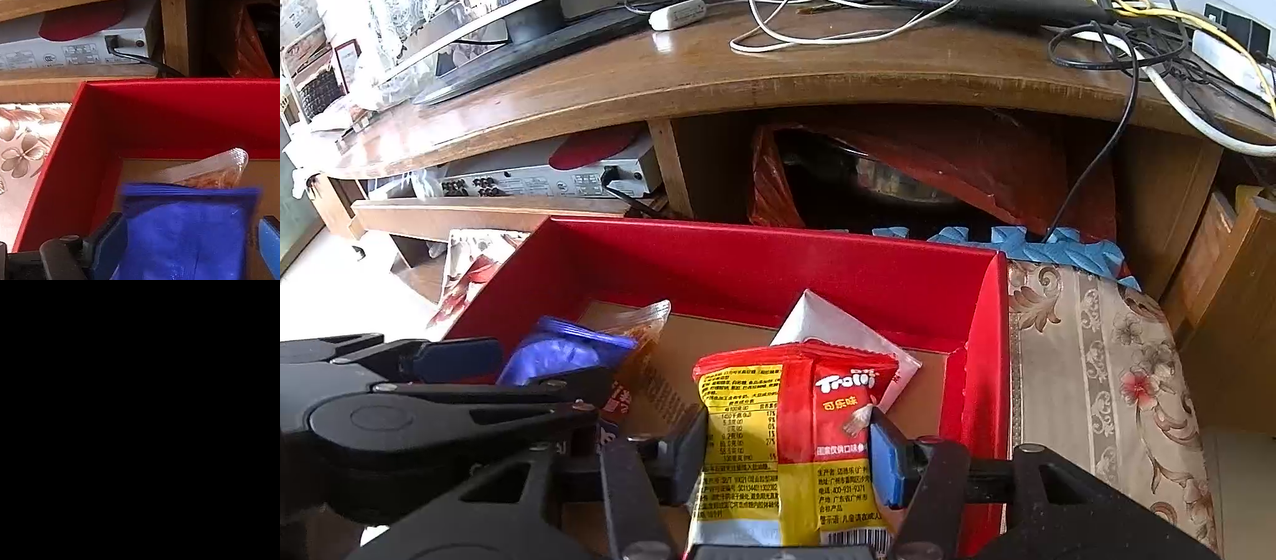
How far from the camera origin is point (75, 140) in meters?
0.215

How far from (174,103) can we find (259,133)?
0.063 meters

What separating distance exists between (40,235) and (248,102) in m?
0.149

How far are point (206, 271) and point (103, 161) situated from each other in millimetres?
141

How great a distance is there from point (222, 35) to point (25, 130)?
204mm

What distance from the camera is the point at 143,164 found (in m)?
0.259

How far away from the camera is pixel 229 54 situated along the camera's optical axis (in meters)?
0.316

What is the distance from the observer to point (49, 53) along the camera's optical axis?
312 millimetres

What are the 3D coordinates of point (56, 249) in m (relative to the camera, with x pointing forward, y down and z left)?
(0.096, 0.031, 0.025)

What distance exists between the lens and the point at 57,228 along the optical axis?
0.185m

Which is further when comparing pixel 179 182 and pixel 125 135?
pixel 125 135

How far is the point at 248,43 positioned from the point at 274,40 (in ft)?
0.133

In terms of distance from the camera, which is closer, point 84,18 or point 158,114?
point 158,114

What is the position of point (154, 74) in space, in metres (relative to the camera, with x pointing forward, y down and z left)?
(0.255, -0.048, -0.010)

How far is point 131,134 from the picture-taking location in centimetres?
25.3

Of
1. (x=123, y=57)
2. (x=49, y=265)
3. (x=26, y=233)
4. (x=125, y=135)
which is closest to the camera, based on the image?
(x=49, y=265)

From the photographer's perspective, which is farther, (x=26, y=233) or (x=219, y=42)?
(x=219, y=42)

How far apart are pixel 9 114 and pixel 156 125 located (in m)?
0.150

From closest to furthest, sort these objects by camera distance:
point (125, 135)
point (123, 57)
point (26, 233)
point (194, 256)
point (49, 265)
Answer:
point (49, 265), point (194, 256), point (26, 233), point (125, 135), point (123, 57)

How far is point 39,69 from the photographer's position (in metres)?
0.297

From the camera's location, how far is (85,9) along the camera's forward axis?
12.63 inches

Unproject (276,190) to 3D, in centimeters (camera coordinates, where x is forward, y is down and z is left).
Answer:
(22.4, 3.5, -9.2)

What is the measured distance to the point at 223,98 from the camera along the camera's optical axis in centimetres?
21.9
